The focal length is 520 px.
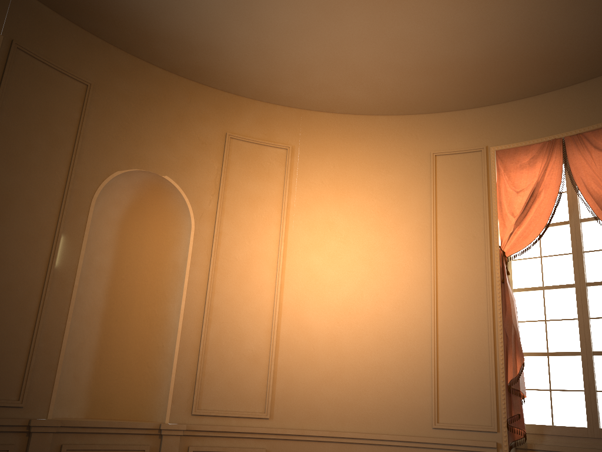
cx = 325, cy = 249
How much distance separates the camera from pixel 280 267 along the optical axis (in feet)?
17.2

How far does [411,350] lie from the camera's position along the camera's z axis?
5043 millimetres

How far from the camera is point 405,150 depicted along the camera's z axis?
5685mm

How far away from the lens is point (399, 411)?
489cm

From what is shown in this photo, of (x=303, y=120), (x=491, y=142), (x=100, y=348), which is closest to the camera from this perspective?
(x=100, y=348)

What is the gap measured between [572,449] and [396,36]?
12.8ft

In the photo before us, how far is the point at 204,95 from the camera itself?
17.9 ft

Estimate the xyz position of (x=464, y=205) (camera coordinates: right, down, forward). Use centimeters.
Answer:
(142, -45, 534)

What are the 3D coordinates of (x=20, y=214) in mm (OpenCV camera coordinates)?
(-2392, -279, 4099)

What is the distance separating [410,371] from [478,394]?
0.65 m

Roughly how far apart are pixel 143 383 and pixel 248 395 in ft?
3.19

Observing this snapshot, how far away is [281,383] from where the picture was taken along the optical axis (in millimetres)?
4950

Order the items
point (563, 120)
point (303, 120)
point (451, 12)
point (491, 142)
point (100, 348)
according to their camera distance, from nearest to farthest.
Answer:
point (451, 12)
point (100, 348)
point (563, 120)
point (491, 142)
point (303, 120)

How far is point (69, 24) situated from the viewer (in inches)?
183

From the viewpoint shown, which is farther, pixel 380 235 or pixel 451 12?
pixel 380 235

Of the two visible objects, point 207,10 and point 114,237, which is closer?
point 207,10

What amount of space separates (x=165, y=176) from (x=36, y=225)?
1259mm

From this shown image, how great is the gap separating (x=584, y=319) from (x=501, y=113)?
2245mm

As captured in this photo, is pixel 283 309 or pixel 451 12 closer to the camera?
pixel 451 12

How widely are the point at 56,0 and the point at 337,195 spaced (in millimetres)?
3076

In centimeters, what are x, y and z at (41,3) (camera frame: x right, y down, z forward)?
(-243, -210, 446)

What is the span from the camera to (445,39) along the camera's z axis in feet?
15.2

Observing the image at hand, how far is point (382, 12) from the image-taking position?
4.36 metres
